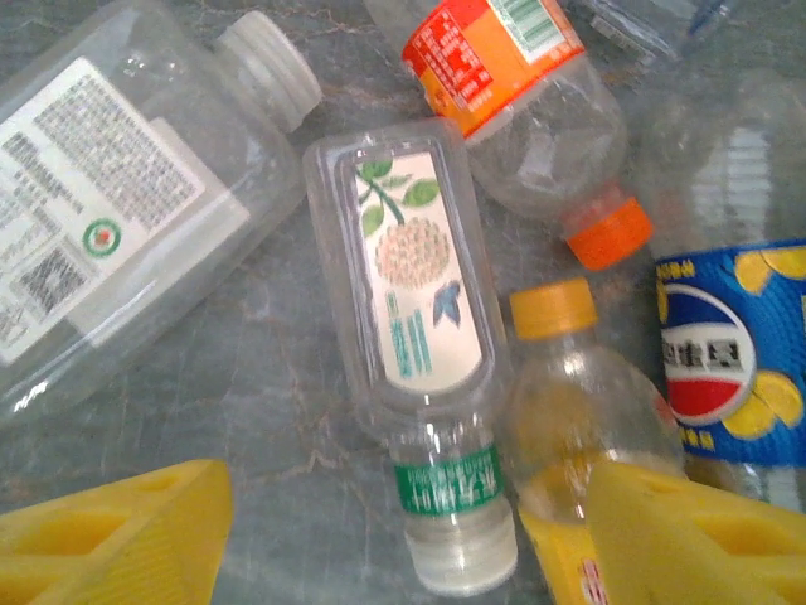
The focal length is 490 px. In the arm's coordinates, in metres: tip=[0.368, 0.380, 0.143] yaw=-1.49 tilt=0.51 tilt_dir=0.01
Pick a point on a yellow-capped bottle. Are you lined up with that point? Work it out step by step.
Yellow-capped bottle: pixel (573, 403)
Where the gripper would land: (402, 416)
Offset right in the image ~ 0.062 m
Offset up in the image ~ 0.001 m
Image right, in the arm's axes = (cos(yaw), sin(yaw)) = (cos(-1.49), sin(-1.49)) = (0.081, -0.997)
Image up, in the arm's axes = (-sin(yaw), cos(yaw)) = (0.997, 0.081)
Move = offset right * image right + offset up * image up = 0.062 * (0.081, -0.997) + 0.001 * (0.997, 0.081) = (0.006, -0.062) m
Target = tip + move = (0.368, 0.380) + (0.006, -0.062) = (0.374, 0.318) m
Distance to move = sqrt(0.006**2 + (-0.062)**2) = 0.062 m
Lined up (within 0.02 m)? 0.062 >= 0.02, so no
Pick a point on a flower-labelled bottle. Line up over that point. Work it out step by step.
Flower-labelled bottle: pixel (409, 290)
Where the gripper would land: (402, 416)
Offset right in the image ~ 0.002 m
Offset up in the image ~ 0.041 m
Image right, in the arm's axes = (cos(yaw), sin(yaw)) = (cos(-1.49), sin(-1.49)) = (0.081, -0.997)
Image up, in the arm's axes = (-sin(yaw), cos(yaw)) = (0.997, 0.081)
Move = offset right * image right + offset up * image up = 0.002 * (0.081, -0.997) + 0.041 * (0.997, 0.081) = (0.041, 0.001) m
Target = tip + move = (0.368, 0.380) + (0.041, 0.001) = (0.409, 0.381) m
Distance to move = sqrt(0.041**2 + 0.001**2) = 0.041 m
Lined up to begin with (within 0.02 m)? 0.041 >= 0.02, so no
